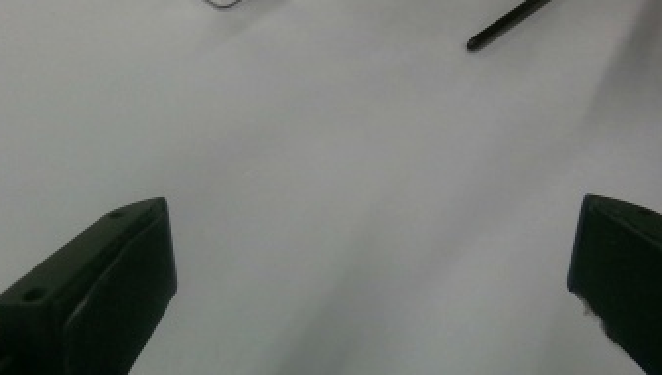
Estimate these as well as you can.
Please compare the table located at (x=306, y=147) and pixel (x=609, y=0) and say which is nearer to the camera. the table located at (x=306, y=147)
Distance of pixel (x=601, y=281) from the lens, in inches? about 3.3 in
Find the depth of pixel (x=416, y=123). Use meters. about 0.226 m
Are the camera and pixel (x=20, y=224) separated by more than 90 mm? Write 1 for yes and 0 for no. 1
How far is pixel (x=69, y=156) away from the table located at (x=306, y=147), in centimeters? about 11.8 cm
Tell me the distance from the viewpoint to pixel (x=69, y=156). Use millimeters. about 212 mm
